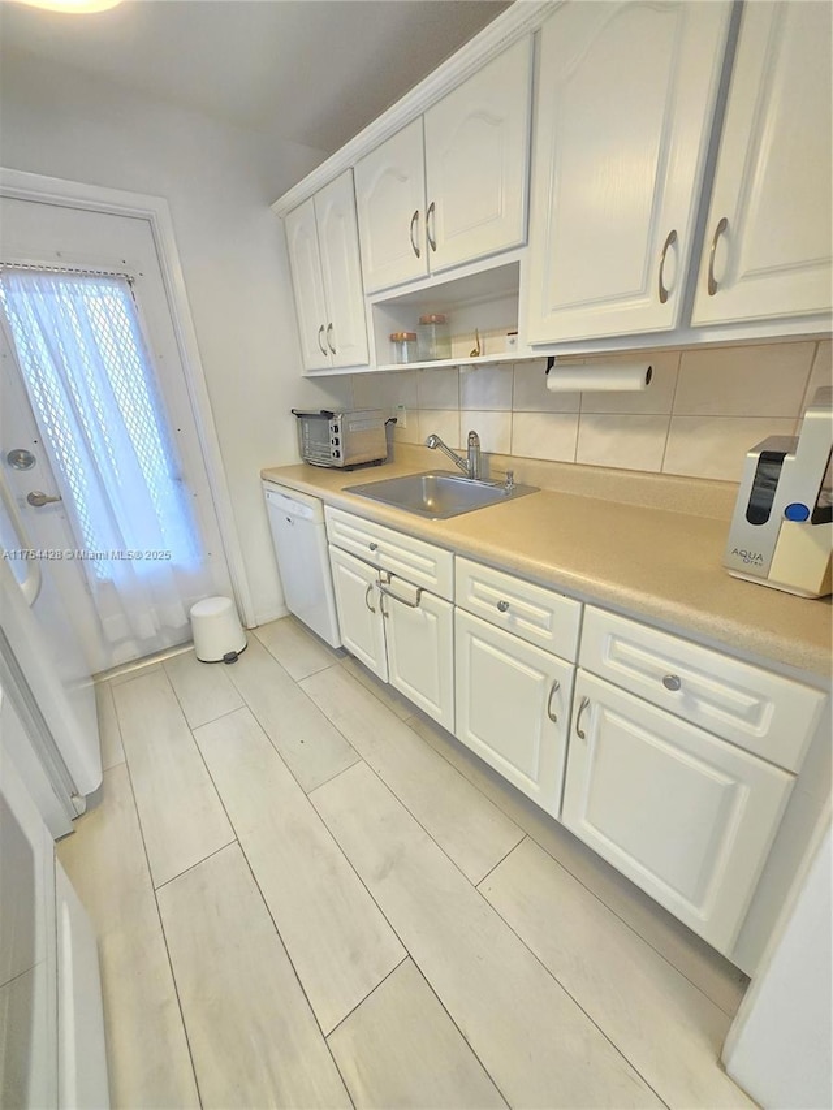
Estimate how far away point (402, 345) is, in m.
1.785
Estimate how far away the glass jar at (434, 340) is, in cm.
181.5
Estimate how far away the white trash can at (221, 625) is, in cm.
214.5
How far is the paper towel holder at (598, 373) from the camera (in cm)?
121.8
